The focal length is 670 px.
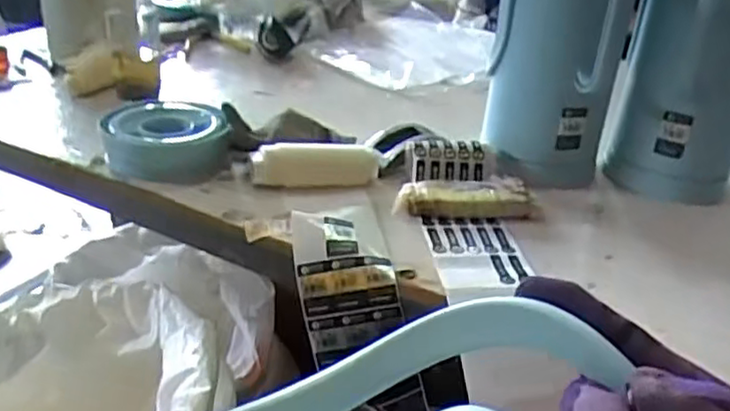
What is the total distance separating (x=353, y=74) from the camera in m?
1.214

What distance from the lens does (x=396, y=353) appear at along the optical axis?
1.027 feet

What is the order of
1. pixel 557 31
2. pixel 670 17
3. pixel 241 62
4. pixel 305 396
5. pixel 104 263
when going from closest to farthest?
pixel 305 396 → pixel 670 17 → pixel 557 31 → pixel 104 263 → pixel 241 62

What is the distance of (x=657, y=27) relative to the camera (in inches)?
29.89

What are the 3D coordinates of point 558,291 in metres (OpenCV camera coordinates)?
(0.085, 0.038, 0.293)

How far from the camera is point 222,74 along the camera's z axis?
1202 mm

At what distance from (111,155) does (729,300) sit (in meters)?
0.690

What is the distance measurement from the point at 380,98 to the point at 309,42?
0.780 ft

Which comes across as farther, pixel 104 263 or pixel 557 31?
pixel 104 263

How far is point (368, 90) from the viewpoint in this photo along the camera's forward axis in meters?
1.154

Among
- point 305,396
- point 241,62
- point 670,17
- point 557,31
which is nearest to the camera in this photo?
point 305,396

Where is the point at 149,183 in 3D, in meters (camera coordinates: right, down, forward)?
(-0.250, -0.025, 0.779)

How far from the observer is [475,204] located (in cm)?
75.5

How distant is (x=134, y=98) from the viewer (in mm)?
985

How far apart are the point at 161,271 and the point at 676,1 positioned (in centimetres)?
92.5

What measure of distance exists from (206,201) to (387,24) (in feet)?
2.953

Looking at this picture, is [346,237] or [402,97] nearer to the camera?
[346,237]

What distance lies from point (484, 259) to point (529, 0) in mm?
373

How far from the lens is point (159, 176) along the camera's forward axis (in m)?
0.791

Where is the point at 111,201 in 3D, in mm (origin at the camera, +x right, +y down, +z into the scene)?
(-289, -5, 764)

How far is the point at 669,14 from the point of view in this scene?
743 millimetres

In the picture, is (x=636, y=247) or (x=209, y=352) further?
(x=636, y=247)

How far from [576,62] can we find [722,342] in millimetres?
587
